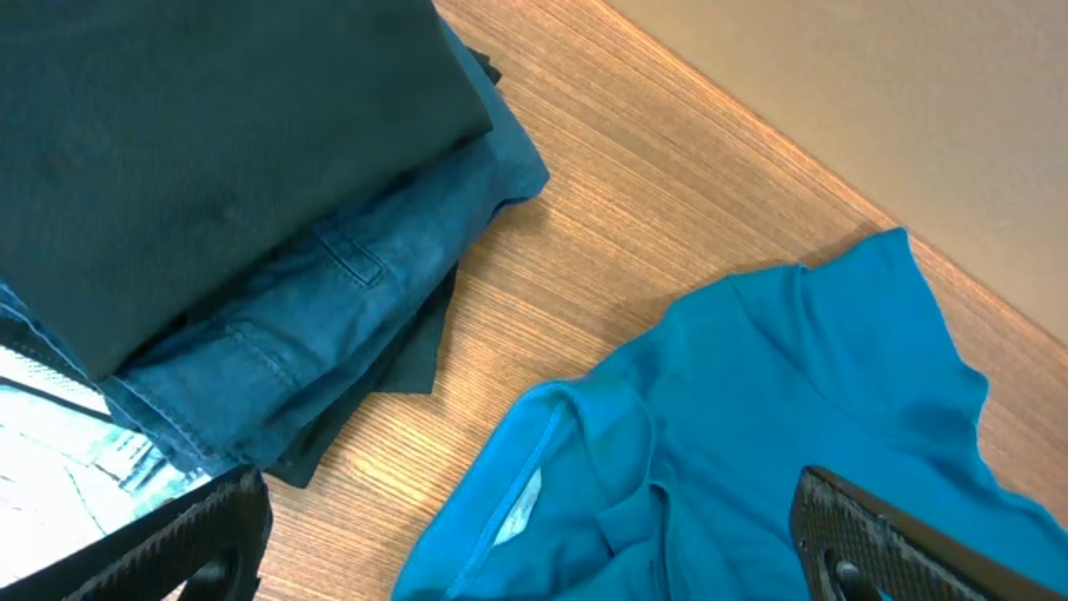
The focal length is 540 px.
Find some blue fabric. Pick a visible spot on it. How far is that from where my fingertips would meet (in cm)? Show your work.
Where the fingertips would meet: at (530, 493), depth ≈ 9.5 cm
Blue fabric: at (239, 378), depth ≈ 20.4 cm
Forward = object depth − fingertip depth = 20.4 − 9.5 = 10.9 cm
Right of the fingertips ≈ -11.1 cm
Down from the fingertips ≈ -0.5 cm
Total distance = √(forward² + right² + down²) = √(10.9² + (-11.1)² + (-0.5)²) = 15.6 cm
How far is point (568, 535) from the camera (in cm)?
31.7
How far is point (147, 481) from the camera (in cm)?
23.0
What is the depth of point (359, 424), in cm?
29.8
